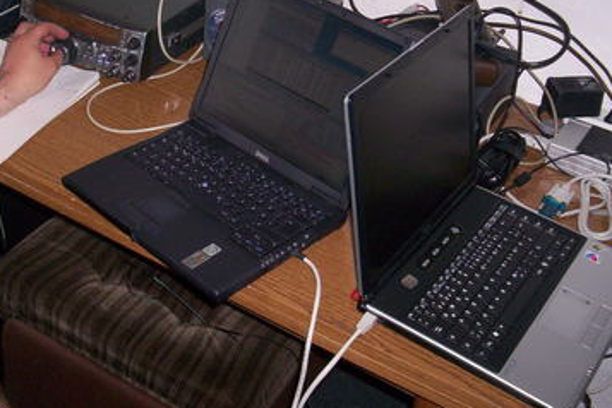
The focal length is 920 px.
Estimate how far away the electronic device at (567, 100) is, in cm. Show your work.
Opposite edges: (541, 98), (604, 96)
Actual size ≈ 11.0 cm
Size in pixels = √((604 - 541)² + (98 - 96)²) = 63 px
Depth = focal length × actual size / size in pixels = 920 × 11.0 / 63 = 160.6 cm
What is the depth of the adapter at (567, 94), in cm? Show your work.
Opposite edges: (541, 98), (604, 96)
Actual size ≈ 11.0 cm
Size in pixels = √((604 - 541)² + (98 - 96)²) = 63 px
Depth = focal length × actual size / size in pixels = 920 × 11.0 / 63 = 160.6 cm
